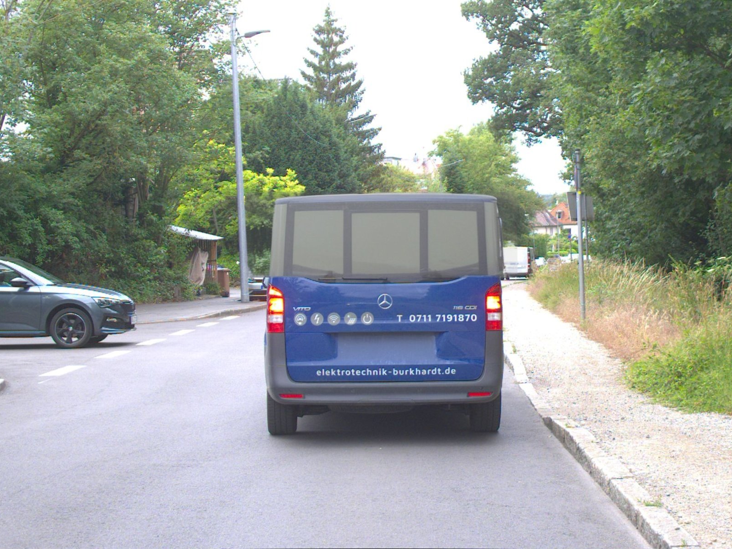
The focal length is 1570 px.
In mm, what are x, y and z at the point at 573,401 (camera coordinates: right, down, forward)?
(2047, 1240, 15430)

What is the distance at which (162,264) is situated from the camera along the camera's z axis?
4180cm

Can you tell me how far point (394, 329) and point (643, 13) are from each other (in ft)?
34.0

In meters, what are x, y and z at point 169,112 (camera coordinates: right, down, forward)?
(-4.79, -3.94, 38.37)

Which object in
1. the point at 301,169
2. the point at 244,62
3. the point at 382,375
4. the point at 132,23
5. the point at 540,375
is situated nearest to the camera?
the point at 382,375

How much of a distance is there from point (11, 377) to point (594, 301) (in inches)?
484

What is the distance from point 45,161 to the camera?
123 ft

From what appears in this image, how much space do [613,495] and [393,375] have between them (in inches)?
103

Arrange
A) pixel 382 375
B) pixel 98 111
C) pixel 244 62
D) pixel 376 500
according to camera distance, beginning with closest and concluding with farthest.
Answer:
1. pixel 376 500
2. pixel 382 375
3. pixel 98 111
4. pixel 244 62

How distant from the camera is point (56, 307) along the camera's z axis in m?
24.2

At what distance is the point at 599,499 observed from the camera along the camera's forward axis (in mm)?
9332

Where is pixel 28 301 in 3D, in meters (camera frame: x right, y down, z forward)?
(-5.21, 0.41, 24.20)

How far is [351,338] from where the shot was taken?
11685 mm

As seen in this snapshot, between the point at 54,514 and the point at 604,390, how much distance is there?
28.0 ft

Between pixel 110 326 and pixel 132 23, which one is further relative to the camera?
pixel 132 23

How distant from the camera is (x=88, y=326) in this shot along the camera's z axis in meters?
24.2

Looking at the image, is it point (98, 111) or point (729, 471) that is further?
point (98, 111)

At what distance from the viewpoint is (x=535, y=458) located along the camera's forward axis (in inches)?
442

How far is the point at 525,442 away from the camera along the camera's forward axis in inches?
480

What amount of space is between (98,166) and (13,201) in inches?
109

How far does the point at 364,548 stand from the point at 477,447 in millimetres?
4209

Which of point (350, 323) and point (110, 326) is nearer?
point (350, 323)

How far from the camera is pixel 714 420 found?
13.1 metres
